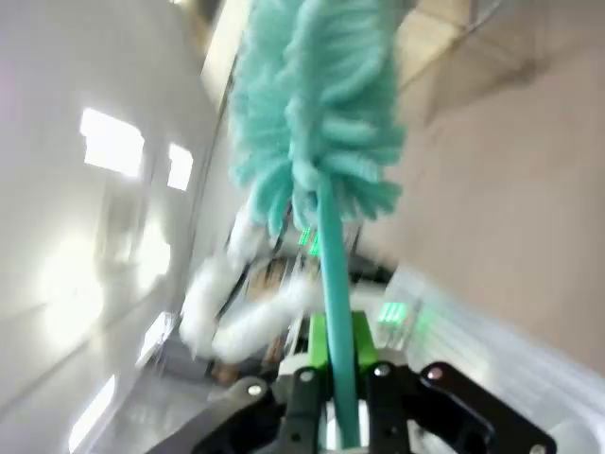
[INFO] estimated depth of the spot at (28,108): 1.5 meters
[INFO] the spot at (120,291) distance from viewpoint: 3.1 meters
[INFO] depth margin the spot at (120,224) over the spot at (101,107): 0.6 meters
